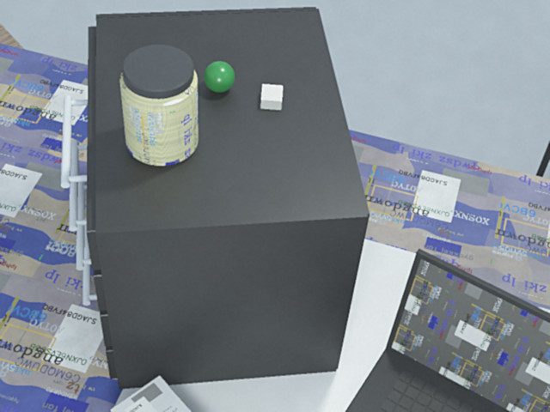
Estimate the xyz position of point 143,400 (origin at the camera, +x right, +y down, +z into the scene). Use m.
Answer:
(-0.174, 0.258, 1.220)

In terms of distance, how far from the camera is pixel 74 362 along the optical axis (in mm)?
1337

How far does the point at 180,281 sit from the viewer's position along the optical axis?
1131 mm

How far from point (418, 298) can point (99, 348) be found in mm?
473

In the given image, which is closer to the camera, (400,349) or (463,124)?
(400,349)

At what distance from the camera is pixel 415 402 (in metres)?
1.310

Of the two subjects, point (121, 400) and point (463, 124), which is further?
point (463, 124)

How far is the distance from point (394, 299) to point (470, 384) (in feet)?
0.624

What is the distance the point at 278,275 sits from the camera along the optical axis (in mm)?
1147

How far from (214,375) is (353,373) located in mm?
205

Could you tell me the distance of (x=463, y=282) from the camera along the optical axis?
1.210m

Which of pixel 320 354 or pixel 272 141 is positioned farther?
pixel 320 354

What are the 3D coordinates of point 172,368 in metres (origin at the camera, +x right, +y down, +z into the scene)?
(-0.143, 0.228, 1.286)

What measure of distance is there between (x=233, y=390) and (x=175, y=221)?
36.3cm

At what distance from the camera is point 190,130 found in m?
1.091

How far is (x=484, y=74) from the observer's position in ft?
9.879

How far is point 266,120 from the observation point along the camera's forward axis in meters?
1.177
